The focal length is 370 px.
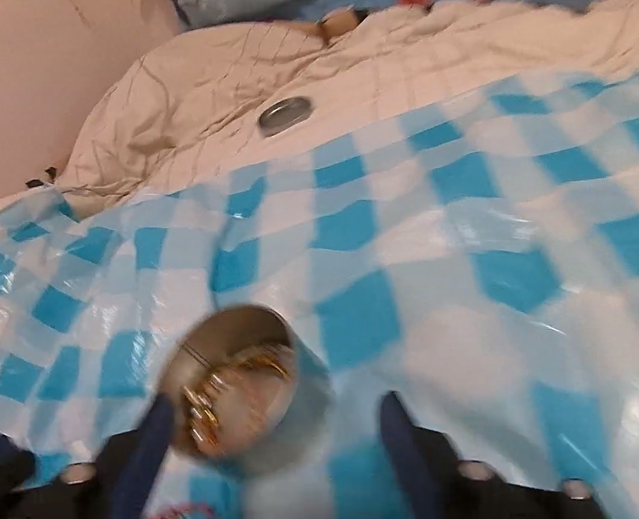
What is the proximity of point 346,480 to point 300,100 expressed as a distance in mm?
605

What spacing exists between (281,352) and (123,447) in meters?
0.17

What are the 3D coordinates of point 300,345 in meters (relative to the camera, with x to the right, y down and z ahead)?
(-0.010, 0.045, 0.191)

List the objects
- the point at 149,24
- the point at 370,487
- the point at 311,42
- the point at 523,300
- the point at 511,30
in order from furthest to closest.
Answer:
the point at 149,24
the point at 311,42
the point at 511,30
the point at 523,300
the point at 370,487

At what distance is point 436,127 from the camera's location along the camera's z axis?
0.38 meters

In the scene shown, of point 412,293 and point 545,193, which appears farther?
point 545,193

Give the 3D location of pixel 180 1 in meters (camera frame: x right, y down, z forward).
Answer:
(-0.346, -0.727, 0.785)

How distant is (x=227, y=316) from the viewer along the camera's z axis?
231 millimetres

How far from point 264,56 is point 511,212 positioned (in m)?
0.79

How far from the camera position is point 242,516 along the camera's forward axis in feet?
0.56

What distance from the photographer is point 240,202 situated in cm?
41.6

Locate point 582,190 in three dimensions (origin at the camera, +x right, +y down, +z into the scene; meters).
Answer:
(0.208, -0.061, 0.235)

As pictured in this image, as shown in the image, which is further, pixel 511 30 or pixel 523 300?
pixel 511 30

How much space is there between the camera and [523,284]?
0.20 m

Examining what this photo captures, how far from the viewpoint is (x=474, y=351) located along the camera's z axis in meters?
0.17

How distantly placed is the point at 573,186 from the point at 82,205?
0.67 m

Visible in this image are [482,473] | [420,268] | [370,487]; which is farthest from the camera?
[420,268]

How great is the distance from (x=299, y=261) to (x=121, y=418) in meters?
0.19

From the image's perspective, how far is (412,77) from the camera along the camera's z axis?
0.54 meters

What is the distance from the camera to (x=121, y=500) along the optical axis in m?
0.06

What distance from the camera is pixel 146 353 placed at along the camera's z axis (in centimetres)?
25.8

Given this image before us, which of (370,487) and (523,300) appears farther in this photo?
(523,300)

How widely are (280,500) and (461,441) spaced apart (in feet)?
0.33
